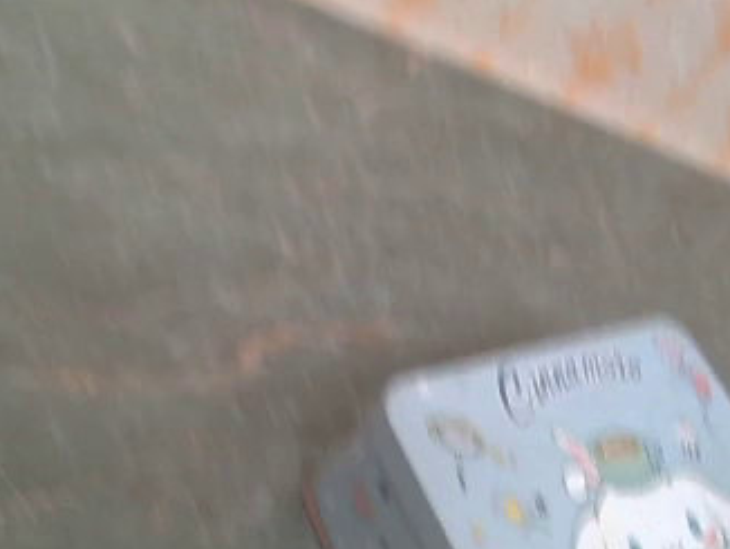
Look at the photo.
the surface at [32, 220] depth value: 14.2 inches
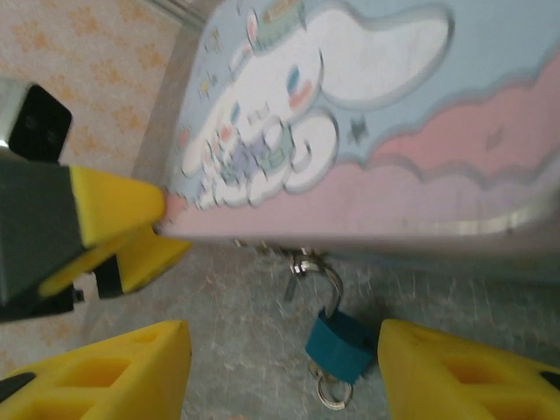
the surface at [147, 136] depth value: 24.7 inches
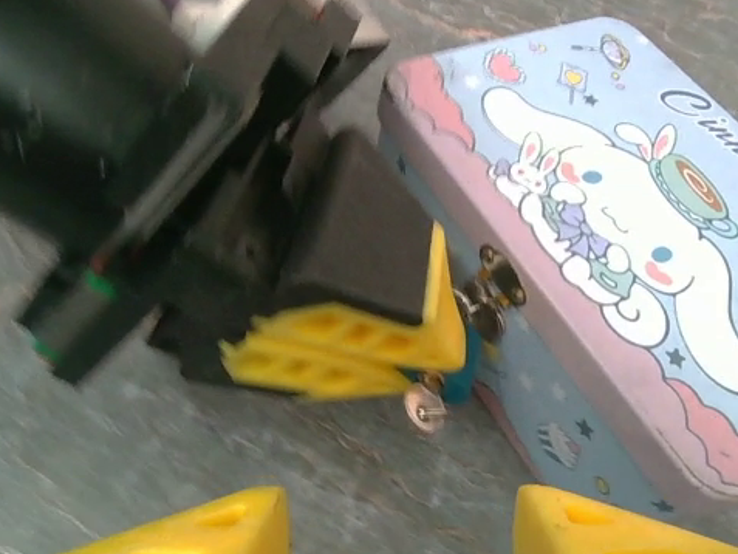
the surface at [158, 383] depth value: 8.5 inches
